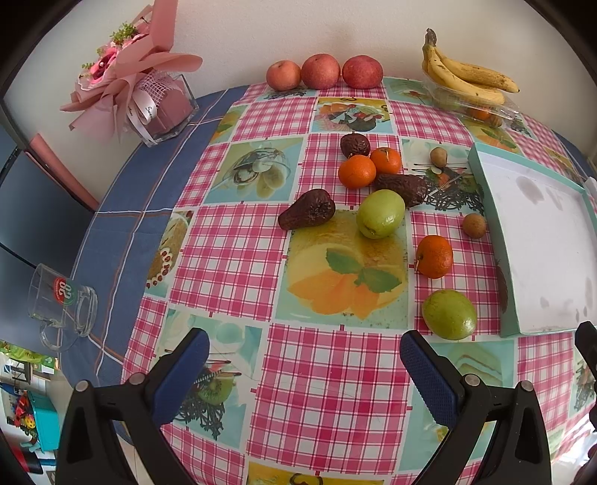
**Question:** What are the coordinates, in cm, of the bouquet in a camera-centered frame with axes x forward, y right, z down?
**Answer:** (24.6, -25.5, -26.0)

